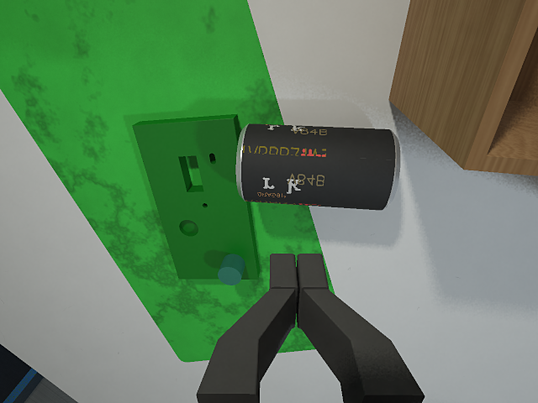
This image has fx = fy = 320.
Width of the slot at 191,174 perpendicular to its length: 1.7 centimetres
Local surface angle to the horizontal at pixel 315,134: 71°
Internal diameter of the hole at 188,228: 2.1 centimetres
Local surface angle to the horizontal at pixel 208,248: 0°
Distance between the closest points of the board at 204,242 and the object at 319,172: 0.4 centimetres
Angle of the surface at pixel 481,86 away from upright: 0°
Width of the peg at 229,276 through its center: 2.5 centimetres
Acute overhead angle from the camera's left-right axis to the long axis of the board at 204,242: 84°
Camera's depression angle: 61°
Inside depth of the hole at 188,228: 0.6 centimetres
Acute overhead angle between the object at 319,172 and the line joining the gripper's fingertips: 0°
